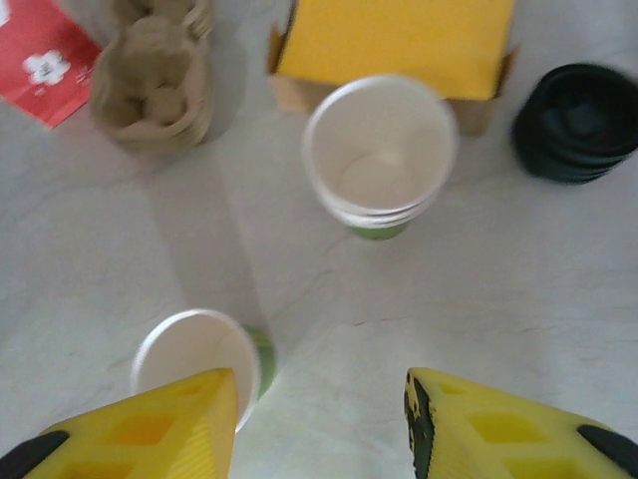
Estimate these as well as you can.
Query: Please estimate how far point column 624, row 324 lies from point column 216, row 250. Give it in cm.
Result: 36.2 centimeters.
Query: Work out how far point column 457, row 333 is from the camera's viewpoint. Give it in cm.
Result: 33.7 centimeters.
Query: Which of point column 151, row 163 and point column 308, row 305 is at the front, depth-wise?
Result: Point column 308, row 305.
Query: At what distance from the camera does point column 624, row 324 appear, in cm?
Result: 31.9 centimeters.
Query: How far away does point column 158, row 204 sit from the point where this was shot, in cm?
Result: 40.5 centimeters.
